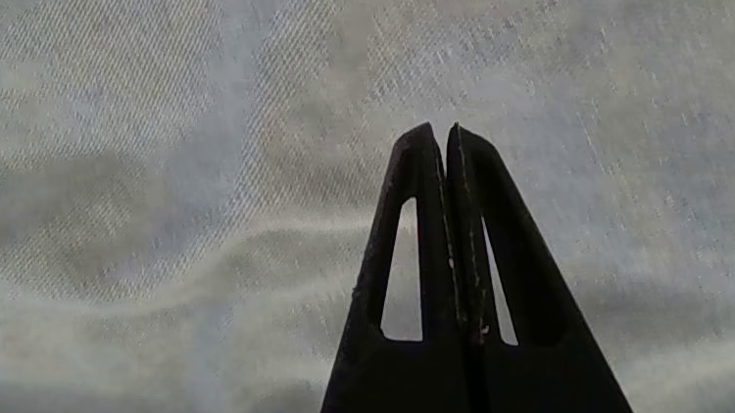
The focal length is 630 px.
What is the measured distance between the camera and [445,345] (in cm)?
8.3

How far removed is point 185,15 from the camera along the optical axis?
180 millimetres

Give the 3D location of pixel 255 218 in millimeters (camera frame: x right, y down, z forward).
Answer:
(-35, 4, 202)

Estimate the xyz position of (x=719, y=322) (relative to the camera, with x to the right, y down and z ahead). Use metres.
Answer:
(0.113, 0.037, 0.202)

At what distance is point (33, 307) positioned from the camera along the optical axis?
0.22 m

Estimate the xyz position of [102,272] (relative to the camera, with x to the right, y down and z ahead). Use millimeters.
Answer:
(-89, 22, 217)

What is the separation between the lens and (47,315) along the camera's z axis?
8.84 inches

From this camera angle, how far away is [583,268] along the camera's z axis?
0.640ft

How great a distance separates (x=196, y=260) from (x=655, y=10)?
0.16 meters

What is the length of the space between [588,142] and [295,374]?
12.8cm

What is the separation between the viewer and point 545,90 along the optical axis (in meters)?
0.18

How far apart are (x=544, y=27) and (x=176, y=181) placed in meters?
0.12

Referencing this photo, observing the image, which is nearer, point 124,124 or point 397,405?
point 397,405

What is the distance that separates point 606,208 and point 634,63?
45 millimetres

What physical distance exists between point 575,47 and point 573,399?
12.1 cm

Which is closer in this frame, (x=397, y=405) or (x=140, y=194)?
(x=397, y=405)

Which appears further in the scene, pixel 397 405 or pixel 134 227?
pixel 134 227

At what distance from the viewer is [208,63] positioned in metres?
0.19

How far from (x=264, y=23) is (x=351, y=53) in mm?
26

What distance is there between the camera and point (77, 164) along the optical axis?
207 millimetres

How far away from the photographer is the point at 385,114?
188 millimetres
